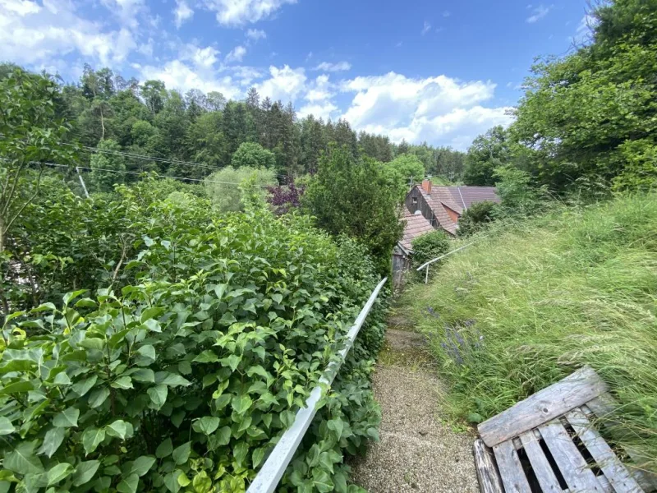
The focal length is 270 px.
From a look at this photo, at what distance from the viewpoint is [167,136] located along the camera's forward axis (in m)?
39.1

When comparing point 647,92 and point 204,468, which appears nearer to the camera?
point 204,468

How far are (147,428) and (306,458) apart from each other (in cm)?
64

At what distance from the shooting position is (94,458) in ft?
2.64

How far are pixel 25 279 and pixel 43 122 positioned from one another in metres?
1.15

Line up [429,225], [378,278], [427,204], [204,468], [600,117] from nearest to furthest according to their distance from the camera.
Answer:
[204,468] → [378,278] → [600,117] → [429,225] → [427,204]

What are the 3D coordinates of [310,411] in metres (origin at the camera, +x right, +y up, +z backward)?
(-0.08, -0.70, -1.16)

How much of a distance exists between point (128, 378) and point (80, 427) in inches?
8.9

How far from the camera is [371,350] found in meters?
2.90

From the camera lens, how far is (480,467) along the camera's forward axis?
5.30 feet

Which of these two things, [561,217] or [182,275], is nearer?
[182,275]

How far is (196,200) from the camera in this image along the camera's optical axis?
281 cm

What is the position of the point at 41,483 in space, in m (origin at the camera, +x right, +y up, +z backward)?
(-0.64, -0.53, -0.60)

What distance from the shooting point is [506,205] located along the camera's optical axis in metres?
7.50

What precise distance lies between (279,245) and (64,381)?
1316 mm

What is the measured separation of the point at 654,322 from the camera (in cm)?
168

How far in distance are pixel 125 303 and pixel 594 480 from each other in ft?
7.27

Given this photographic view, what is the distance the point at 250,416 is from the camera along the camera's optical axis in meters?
1.04

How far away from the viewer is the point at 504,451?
1637mm

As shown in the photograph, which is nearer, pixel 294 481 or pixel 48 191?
pixel 294 481

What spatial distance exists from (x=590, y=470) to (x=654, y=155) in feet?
19.1

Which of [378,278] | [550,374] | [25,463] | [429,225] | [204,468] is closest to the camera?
[25,463]

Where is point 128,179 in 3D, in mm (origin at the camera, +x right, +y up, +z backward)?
(-23340, 7812, -31797)
